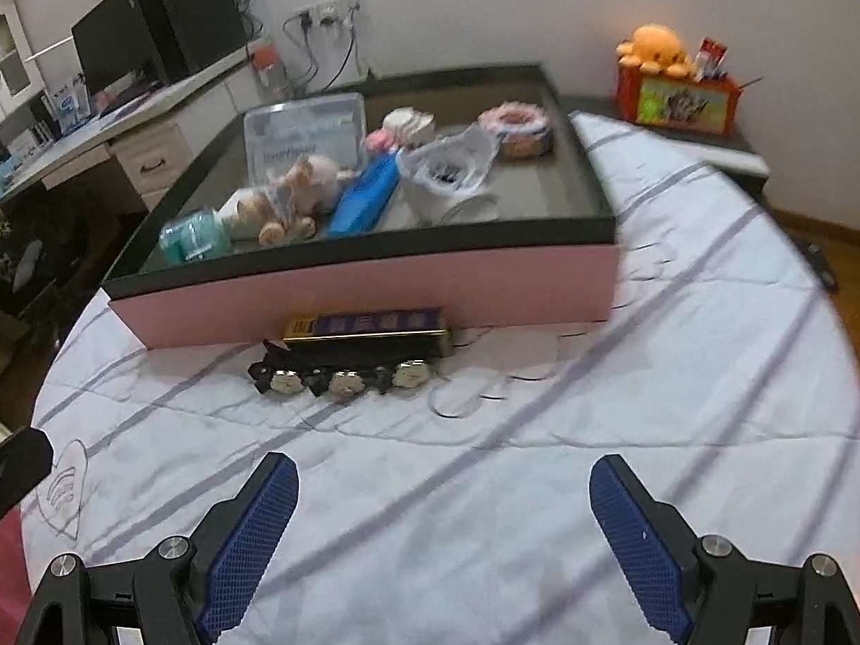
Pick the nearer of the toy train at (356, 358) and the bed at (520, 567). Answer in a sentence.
When the toy train at (356, 358) and the bed at (520, 567) are compared by distance to the camera, the closer is the bed.
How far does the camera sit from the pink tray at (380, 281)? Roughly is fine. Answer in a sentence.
The camera is separated from the pink tray at (380, 281) by 7 inches.
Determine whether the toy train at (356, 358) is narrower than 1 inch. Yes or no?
No
